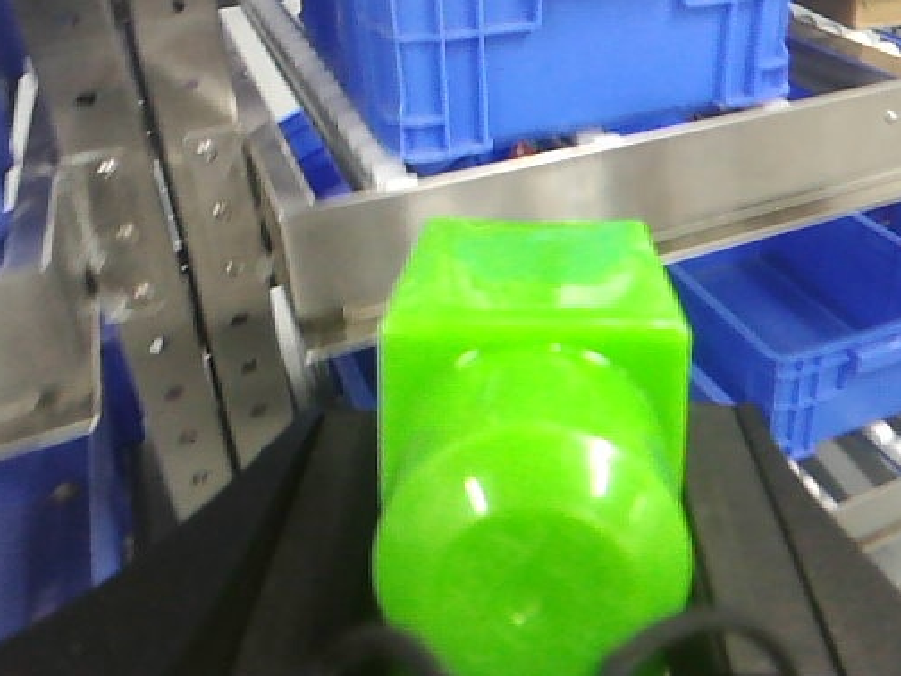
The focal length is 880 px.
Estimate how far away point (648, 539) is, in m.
0.08
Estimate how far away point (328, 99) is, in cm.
70.3
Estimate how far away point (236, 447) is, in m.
0.71
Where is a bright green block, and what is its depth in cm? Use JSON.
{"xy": [533, 344], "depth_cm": 9.6}
